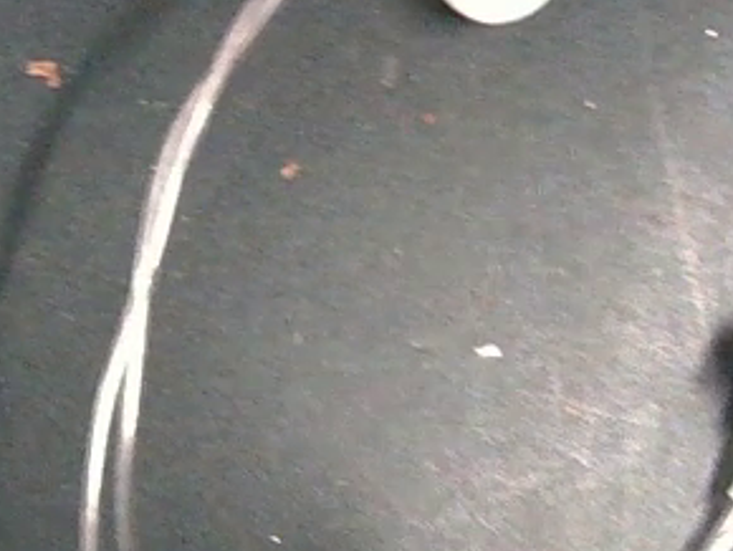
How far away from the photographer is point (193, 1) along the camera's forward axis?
12.0 cm

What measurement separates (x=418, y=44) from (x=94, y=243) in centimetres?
4.6

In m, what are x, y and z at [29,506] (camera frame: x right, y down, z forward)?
(-0.039, 0.027, 0.110)

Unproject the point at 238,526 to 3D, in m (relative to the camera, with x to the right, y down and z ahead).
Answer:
(-0.015, 0.030, 0.116)

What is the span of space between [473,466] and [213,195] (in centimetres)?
4.6

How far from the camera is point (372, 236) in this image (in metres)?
0.12

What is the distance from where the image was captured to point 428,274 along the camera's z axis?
124mm

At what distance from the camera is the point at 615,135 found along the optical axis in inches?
5.19

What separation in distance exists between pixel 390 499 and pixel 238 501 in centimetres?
1.9

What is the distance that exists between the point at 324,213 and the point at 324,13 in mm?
24

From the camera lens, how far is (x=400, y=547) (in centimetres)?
12.1

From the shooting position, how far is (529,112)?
0.13 metres

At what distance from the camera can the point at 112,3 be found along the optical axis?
11.7cm

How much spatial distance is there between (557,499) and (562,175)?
0.134ft

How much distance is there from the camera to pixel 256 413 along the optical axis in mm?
118

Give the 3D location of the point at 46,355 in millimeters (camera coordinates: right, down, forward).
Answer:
(-37, 9, 112)

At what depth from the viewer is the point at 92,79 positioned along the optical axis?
116mm

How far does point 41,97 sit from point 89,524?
5.0 centimetres
